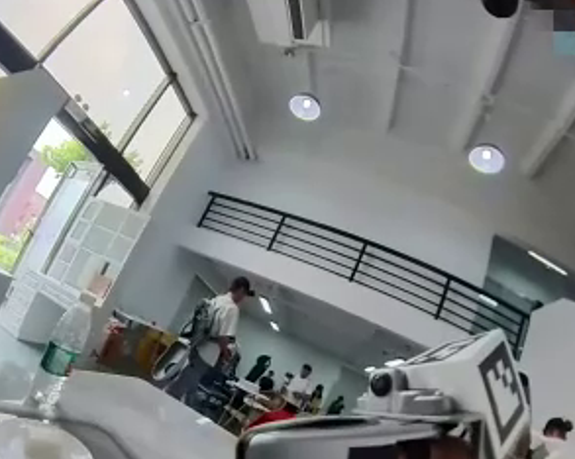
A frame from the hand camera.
From where this photo was taken, how far away is the plate at (42, 458)?
0.7 ft
How far into the scene is point (118, 252), counting from the camera?
9.5 ft
Identify whichever of point (230, 214) and point (171, 203) lies farther from the camera.
Point (230, 214)
Under 4 ft from the camera, point (4, 218)? Return a boolean.
False
Depth estimate for point (20, 289), please.
7.5 ft
So how far away from us is point (413, 230) in this picture?
18.1 ft
